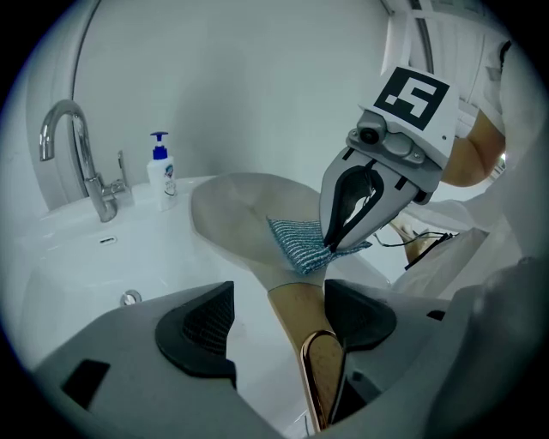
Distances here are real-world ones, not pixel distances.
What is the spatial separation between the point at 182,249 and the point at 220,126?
41.6 centimetres

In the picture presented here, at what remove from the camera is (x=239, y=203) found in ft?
1.108

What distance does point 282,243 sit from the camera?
0.457 ft

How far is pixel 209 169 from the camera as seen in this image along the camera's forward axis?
450 mm

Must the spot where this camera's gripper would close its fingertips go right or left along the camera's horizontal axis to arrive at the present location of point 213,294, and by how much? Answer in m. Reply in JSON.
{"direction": "left", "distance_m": 0.042}

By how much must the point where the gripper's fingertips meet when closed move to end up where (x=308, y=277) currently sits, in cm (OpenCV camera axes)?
(2.4, 0.5, 1.1)

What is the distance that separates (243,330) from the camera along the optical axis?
20.7 centimetres

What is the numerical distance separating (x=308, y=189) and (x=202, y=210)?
0.904 ft

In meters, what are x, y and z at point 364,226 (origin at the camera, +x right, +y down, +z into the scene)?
(0.084, 0.008, 0.111)

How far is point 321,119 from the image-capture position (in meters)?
0.567

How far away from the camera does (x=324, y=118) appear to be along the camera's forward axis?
573 millimetres

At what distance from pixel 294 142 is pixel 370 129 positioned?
57.8 centimetres

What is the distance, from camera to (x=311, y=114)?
523mm

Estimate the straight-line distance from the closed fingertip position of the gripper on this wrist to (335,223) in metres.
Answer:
0.076

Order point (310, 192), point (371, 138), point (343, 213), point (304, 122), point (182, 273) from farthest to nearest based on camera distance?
1. point (304, 122)
2. point (310, 192)
3. point (182, 273)
4. point (343, 213)
5. point (371, 138)

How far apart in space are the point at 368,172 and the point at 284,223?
113mm

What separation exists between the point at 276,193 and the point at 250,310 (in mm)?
310

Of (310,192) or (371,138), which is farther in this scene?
(310,192)

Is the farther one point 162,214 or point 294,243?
point 162,214

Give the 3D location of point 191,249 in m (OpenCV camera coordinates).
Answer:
(-0.183, 0.065, 0.247)

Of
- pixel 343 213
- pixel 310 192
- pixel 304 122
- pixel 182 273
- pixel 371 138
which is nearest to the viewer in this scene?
pixel 371 138

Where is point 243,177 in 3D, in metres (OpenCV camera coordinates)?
(-0.091, -0.115, 0.340)

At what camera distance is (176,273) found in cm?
21.4

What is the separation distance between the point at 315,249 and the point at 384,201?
0.083 m

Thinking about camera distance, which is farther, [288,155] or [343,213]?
[288,155]

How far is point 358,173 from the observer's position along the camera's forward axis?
121 mm

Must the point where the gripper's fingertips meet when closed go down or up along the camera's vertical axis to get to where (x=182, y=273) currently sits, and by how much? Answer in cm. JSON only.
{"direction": "down", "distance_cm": 5.9}
